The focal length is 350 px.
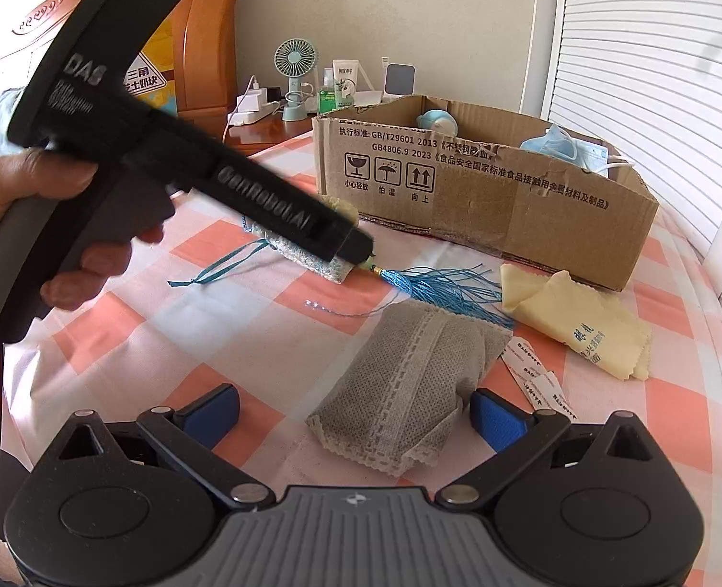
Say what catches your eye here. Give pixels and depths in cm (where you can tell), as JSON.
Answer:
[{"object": "grey lace-trimmed sachet", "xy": [406, 400]}, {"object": "yellow cloth", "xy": [579, 324], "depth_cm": 18.1}]

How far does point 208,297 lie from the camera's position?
0.21 meters

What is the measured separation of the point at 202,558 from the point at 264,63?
1.12 meters

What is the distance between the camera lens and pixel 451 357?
144mm

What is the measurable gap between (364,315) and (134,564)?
16.9 centimetres

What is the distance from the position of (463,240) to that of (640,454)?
0.672 ft

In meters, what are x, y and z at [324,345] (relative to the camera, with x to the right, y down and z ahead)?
(-0.018, 0.026, 0.179)

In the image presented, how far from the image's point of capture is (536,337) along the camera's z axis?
185 millimetres

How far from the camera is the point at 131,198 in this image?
0.395 feet

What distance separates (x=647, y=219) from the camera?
6.71 inches

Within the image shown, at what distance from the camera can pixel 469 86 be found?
34.08 inches

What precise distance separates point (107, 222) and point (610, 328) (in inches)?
10.77

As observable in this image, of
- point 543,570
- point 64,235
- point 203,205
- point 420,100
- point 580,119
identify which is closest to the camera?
point 543,570

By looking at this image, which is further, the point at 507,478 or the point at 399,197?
the point at 399,197

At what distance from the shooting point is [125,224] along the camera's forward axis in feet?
0.42

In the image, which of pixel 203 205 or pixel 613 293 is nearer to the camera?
pixel 613 293

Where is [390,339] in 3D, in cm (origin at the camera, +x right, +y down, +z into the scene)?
(1.3, 2.0, 15.5)

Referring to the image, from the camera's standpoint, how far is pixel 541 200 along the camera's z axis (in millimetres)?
205
